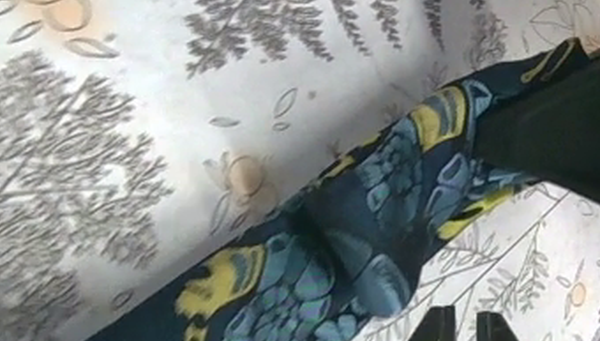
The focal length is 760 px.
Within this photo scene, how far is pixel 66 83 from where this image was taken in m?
0.172

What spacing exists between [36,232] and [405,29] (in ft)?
0.374

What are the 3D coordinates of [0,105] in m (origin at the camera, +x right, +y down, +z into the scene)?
(-0.056, -0.012, 0.165)

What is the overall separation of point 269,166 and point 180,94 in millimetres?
28

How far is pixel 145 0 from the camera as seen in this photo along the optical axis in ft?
0.594

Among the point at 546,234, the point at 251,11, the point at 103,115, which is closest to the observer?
the point at 103,115

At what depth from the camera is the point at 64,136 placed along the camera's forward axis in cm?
17.1

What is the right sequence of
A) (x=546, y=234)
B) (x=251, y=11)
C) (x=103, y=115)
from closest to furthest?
(x=103, y=115)
(x=251, y=11)
(x=546, y=234)

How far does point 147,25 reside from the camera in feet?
0.595

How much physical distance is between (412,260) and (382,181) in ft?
0.072

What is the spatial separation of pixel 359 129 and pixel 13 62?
87 millimetres

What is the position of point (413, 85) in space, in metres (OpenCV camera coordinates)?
(0.034, -0.025, 0.227)

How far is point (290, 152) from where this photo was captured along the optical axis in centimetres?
20.2

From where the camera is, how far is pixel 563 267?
0.885 feet

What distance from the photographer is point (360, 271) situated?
18.1 cm

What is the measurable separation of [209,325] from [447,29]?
11.8 centimetres

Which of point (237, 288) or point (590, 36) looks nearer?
point (237, 288)

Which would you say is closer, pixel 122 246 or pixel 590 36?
pixel 122 246

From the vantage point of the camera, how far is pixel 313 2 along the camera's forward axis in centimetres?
20.6

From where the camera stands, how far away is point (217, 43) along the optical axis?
0.191 m

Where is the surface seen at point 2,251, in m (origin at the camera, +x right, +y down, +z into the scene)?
(-0.056, 0.016, 0.165)

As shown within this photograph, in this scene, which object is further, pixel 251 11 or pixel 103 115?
pixel 251 11
